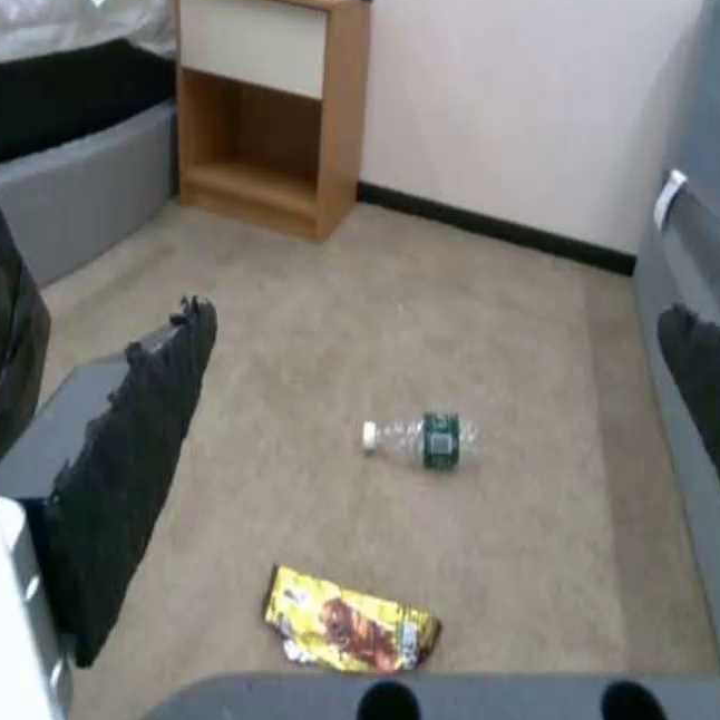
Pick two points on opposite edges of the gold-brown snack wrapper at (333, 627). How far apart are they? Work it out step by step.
Actual span ≈ 19.0 cm
Edge pixels: (264, 605), (426, 657)
Span in the image = sqrt((426 - 264)^2 + (657 - 605)^2) = 170 px
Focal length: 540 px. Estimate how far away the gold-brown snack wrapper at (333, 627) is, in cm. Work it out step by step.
Distance = focal length * actual span / span in the image = 540 * 19.0 / 170 = 60.4 cm
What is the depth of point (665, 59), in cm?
137.2
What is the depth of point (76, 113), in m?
1.104
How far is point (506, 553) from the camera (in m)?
0.756
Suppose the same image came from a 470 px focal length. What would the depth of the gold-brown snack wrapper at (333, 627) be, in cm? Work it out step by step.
Distance = focal length * actual span / span in the image = 470 * 19.0 / 170 = 52.5 cm
